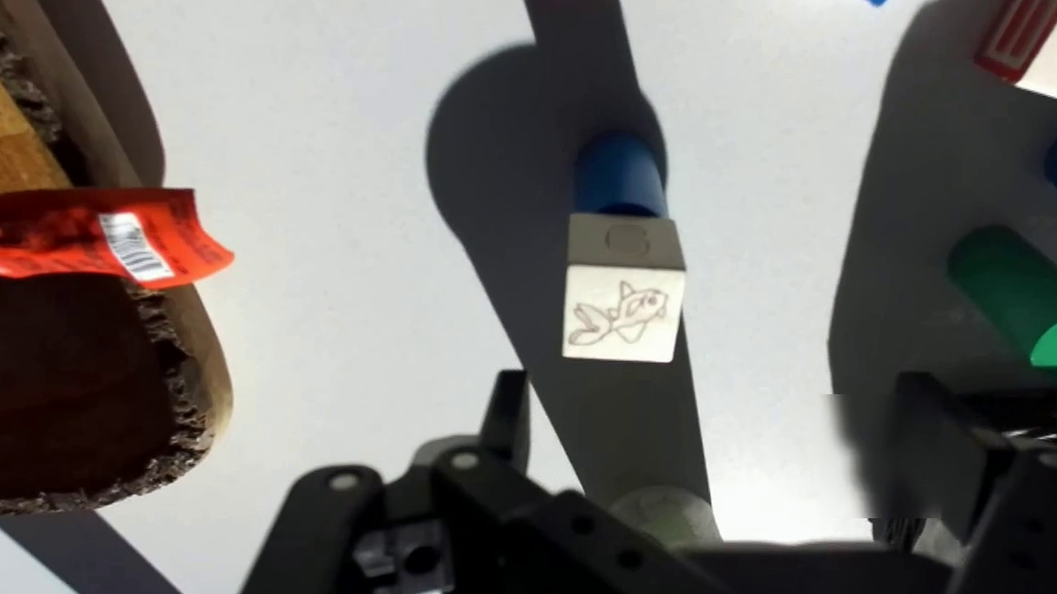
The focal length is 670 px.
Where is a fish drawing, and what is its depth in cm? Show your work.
Position in the image: (624, 320)
Edges: (574, 315), (665, 309)
Apparent size = √((665 - 574)² + (315 - 309)²) = 91 px
Actual size ≈ 2.4 cm
Distance = focal length · actual size / apparent size = 670 · 2.4 / 91 = 17.7 cm
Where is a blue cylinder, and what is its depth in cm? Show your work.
Position in the image: (616, 170)
Edges: (575, 172), (659, 174)
Apparent size = √((659 - 575)² + (174 - 172)²) = 84 px
Actual size ≈ 2.8 cm
Distance = focal length · actual size / apparent size = 670 · 2.8 / 84 = 22.3 cm
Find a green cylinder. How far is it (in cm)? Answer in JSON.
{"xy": [1054, 322], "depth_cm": 21.5}
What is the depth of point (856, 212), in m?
0.256
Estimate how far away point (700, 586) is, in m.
0.076
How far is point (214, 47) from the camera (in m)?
0.220
